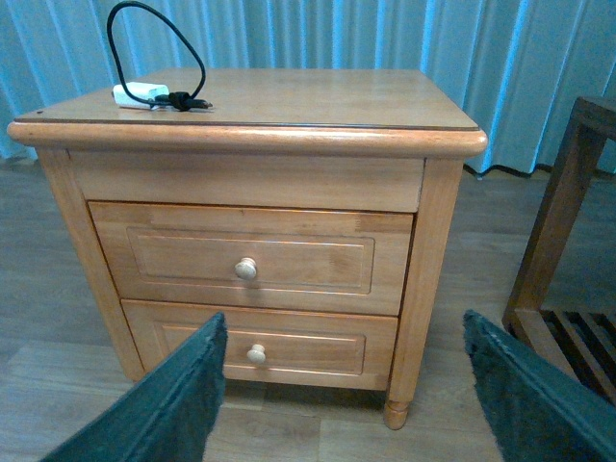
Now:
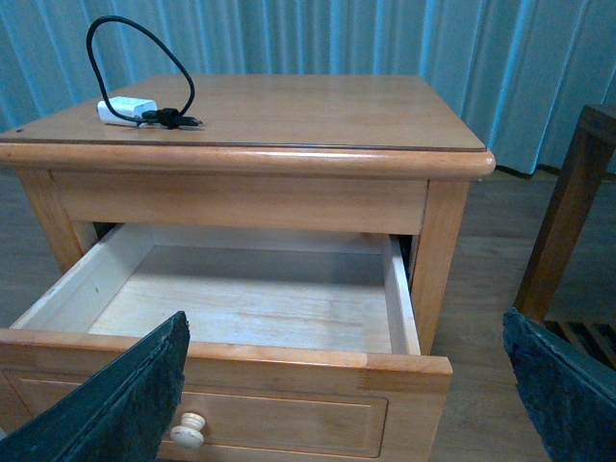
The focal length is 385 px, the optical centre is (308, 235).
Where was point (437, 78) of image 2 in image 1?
[437, 78]
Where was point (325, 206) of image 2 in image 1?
[328, 184]
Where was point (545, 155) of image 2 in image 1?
[544, 155]
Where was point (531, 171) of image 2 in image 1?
[530, 171]
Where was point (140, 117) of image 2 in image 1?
[153, 100]
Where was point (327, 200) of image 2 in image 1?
[330, 178]
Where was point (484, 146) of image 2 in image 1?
[477, 127]
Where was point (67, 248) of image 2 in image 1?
[83, 229]
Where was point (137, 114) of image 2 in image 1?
[150, 97]
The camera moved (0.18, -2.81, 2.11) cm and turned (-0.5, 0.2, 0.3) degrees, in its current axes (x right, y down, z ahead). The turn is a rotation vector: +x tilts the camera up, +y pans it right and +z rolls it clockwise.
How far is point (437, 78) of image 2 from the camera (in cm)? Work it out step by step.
Match in image 1: (437, 78)
Lens distortion: small
Without the rotation = (437, 78) rotated by (0.5, -0.2, -0.3) degrees = (435, 74)
Shift in y = 74 - 78 = -4 px, too small to triangulate
Depth ≈ 141.5 cm
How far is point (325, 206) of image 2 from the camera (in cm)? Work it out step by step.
Match in image 1: (328, 184)
Lens distortion: small
Without the rotation = (328, 184) rotated by (0.5, -0.2, -0.3) degrees = (326, 180)
Shift in y = 180 - 206 = -26 px
Pixels from centre = 180 - 235 = -55 px
Depth = (focal length × move down - pixels from centre × move ahead) / shift = (385 × (-2.81) - (-55) × 2.11) / (-26) = (-1081.85 - (-116.05)) / (-26) = -965.8 / (-26) = 37.1 cm
